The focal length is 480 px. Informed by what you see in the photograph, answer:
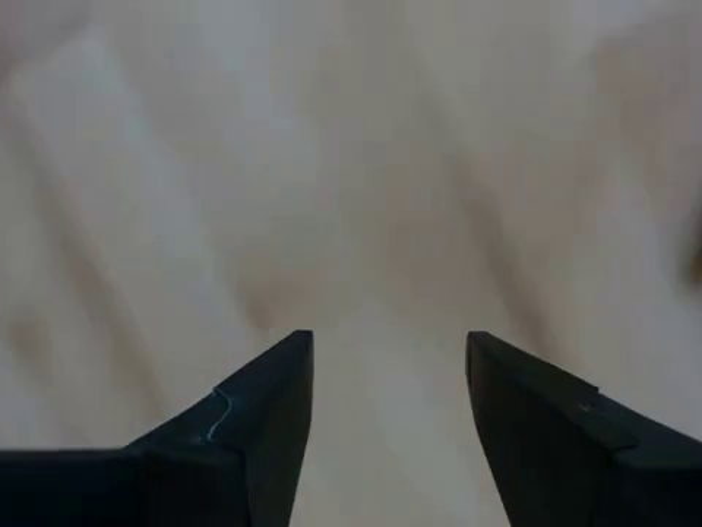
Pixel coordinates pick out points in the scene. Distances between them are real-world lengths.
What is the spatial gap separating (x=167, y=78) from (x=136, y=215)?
1.95 inches

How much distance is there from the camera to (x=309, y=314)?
17.0cm

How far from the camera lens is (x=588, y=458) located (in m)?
0.062

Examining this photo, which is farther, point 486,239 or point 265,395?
point 486,239

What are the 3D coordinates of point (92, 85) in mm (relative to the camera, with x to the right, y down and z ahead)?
(-91, -63, 166)

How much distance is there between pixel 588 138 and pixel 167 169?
14.2 centimetres

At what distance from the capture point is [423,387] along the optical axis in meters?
0.170

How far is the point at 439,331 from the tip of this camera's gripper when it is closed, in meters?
0.062

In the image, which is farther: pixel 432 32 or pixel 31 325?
pixel 31 325

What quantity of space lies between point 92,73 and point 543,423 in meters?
0.177

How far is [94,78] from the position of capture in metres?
0.165

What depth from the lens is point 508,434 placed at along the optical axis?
0.084m

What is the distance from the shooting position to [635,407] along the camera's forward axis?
16.5 centimetres

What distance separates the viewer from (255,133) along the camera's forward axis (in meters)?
0.163

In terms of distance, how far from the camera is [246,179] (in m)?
0.166

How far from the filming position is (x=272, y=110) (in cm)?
16.1

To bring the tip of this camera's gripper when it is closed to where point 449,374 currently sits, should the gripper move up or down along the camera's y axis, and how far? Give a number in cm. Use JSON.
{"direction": "down", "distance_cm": 2.0}

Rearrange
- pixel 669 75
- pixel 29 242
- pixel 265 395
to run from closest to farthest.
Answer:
pixel 265 395, pixel 669 75, pixel 29 242

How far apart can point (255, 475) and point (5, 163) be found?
173mm

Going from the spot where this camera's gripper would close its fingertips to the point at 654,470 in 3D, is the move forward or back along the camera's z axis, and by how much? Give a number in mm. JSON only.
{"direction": "back", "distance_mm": 59}

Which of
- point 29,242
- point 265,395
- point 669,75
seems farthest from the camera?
point 29,242

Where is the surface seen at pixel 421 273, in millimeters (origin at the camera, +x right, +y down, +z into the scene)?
(24, 3, 165)

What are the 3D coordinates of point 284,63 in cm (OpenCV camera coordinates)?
(-2.2, -6.7, 15.9)

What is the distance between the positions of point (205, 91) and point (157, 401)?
11.6 centimetres

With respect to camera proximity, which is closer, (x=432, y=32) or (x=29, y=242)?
(x=432, y=32)

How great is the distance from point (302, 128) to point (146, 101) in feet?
0.183

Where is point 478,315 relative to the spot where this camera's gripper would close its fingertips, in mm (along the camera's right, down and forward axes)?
(35, -1, 56)
